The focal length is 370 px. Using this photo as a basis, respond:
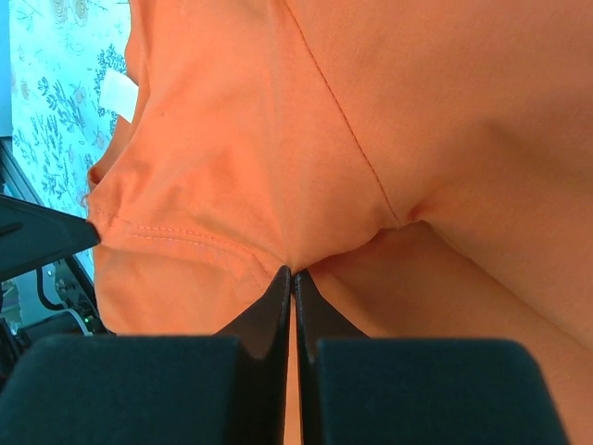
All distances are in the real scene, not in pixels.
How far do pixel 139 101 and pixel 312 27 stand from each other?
0.453 feet

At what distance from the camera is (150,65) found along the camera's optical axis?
0.687 feet

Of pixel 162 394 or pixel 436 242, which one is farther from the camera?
pixel 436 242

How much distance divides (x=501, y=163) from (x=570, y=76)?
2.6cm

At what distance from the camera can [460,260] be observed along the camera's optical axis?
122 mm

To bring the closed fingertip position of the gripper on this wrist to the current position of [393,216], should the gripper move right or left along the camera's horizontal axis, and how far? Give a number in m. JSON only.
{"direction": "right", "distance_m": 0.035}

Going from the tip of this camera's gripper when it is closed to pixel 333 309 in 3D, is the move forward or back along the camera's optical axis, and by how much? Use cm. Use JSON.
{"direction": "back", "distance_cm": 5.1}

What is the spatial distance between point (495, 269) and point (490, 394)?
0.306ft

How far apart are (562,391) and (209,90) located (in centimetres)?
18.4

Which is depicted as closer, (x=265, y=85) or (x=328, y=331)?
(x=328, y=331)

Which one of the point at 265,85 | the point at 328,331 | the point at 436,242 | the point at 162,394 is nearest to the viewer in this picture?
the point at 162,394

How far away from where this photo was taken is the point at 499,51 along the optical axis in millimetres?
99

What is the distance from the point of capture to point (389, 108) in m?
0.12

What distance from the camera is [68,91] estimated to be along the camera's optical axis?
0.31 meters

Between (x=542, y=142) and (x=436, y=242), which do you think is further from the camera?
(x=436, y=242)

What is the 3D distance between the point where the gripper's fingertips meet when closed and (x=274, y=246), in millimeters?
18

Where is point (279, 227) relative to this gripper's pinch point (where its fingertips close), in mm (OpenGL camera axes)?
(-6, 19, -9)

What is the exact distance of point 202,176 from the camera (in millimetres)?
185

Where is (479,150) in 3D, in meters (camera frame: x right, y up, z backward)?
(0.054, 0.022, -0.107)

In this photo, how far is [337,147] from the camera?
130 millimetres

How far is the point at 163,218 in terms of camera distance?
0.20 m

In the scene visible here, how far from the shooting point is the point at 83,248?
0.20 meters

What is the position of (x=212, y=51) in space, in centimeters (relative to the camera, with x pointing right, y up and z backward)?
(-4.0, 8.3, -17.1)

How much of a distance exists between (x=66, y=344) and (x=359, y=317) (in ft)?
0.40

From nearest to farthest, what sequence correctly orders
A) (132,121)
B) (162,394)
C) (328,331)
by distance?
(162,394) → (328,331) → (132,121)

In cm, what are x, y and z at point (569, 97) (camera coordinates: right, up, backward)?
(7.1, 3.3, -9.3)

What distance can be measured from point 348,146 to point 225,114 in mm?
77
